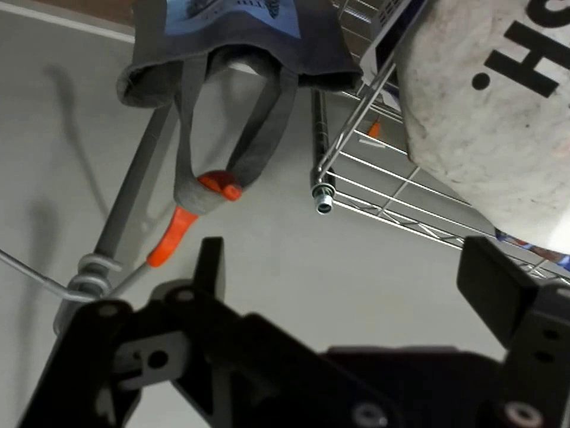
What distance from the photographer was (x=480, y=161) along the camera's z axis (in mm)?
391

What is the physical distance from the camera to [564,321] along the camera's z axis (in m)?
0.104

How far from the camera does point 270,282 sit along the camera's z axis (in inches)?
31.79

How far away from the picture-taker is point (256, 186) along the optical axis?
982 mm

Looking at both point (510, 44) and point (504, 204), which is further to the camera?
point (504, 204)

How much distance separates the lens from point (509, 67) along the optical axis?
353 mm

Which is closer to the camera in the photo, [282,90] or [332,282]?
[282,90]

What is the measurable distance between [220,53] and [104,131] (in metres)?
0.574

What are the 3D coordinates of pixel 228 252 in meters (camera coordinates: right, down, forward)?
(-0.109, 0.074, 0.825)

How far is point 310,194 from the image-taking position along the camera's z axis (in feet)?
3.329

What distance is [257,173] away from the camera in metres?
0.391

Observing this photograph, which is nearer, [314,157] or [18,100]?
[314,157]

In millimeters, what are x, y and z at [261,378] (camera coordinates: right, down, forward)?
(-5, 31, 82)

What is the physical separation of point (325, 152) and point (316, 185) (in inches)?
1.55

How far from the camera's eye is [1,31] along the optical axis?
43.88 inches

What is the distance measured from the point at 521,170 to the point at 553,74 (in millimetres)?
83

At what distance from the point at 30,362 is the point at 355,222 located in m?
0.682

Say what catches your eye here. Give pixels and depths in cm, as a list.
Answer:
- straps (182, 137): 39.2 cm
